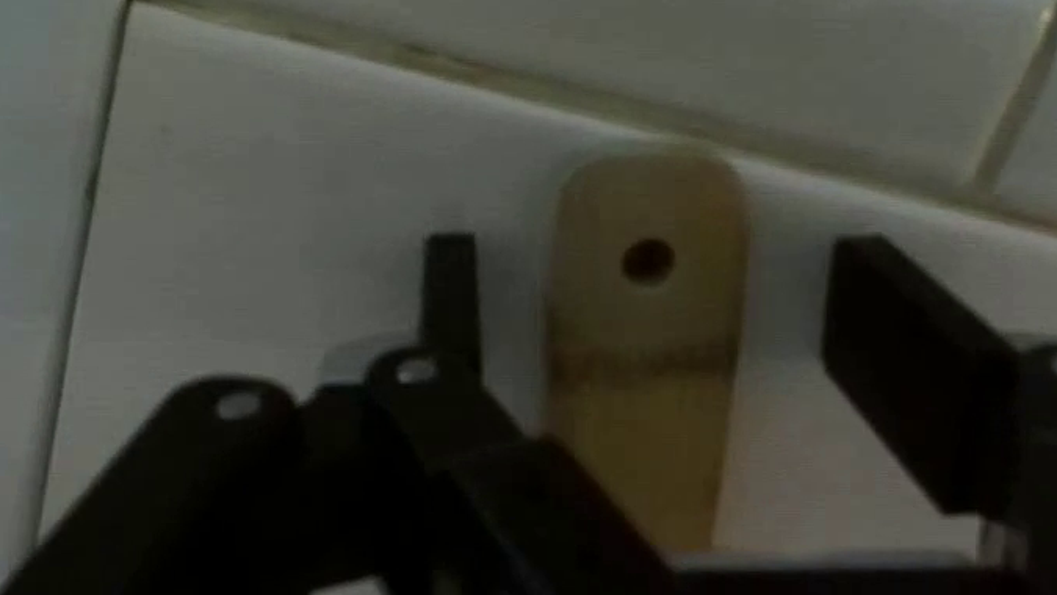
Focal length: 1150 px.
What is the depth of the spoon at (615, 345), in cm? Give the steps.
True size: about 2.7 cm
Endpoints: (547, 339), (737, 356)
Apparent size = sqrt((737 - 547)^2 + (356 - 339)^2) = 191 px
Depth = focal length * true size / apparent size = 1150 * 2.7 / 191 = 16.3 cm
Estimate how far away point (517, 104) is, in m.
0.163
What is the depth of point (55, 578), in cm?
9.2
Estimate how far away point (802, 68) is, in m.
0.160
